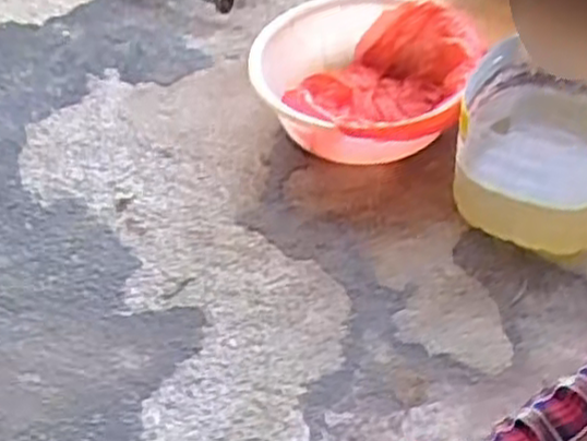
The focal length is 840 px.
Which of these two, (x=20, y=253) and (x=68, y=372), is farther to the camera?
(x=20, y=253)

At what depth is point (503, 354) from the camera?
110.0 centimetres

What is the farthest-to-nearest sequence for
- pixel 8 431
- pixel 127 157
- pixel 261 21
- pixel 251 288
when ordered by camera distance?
pixel 261 21 > pixel 127 157 > pixel 251 288 > pixel 8 431

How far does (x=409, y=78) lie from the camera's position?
4.729 feet

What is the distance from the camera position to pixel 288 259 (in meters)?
1.228

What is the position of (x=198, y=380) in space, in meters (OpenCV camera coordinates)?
(-0.127, 0.212, 1.098)

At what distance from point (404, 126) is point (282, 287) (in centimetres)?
31.0

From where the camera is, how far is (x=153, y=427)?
1055mm

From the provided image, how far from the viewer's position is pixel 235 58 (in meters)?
1.549

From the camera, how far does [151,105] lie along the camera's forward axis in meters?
1.487

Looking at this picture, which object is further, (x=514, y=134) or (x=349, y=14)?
(x=349, y=14)

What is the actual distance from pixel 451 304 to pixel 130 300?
0.454 m

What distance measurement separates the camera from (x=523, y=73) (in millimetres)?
1269

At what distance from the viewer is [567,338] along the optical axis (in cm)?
111.4

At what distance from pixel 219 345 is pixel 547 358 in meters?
0.433

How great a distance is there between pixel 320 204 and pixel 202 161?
0.229m

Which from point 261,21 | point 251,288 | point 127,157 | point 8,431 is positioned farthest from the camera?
point 261,21

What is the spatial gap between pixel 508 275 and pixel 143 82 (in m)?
0.765

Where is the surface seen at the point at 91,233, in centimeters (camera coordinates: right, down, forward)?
(-31.2, 1.9, 128.5)

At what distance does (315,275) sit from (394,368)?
0.635 ft

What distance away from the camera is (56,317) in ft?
3.882

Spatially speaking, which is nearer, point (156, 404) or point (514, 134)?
point (156, 404)

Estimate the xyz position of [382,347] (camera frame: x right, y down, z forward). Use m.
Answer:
(0.119, 0.170, 1.113)
